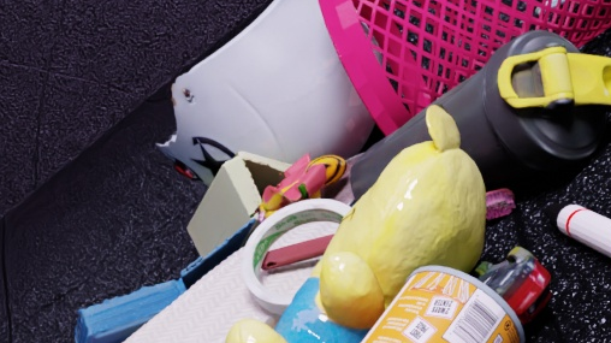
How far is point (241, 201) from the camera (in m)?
1.032
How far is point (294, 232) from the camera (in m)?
0.780
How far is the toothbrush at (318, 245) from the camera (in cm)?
79.8
